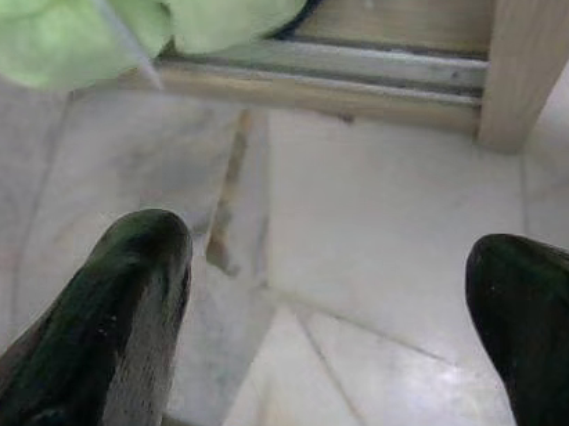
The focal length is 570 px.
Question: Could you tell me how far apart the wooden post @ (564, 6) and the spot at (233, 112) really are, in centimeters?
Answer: 49.3 centimeters

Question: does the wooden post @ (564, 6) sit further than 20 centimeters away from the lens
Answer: yes

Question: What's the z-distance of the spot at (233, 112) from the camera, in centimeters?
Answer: 72.9 centimeters

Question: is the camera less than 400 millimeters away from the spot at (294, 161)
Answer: no

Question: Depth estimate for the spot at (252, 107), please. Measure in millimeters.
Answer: 718 millimeters

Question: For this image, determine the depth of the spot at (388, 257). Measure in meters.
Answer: 0.658 meters

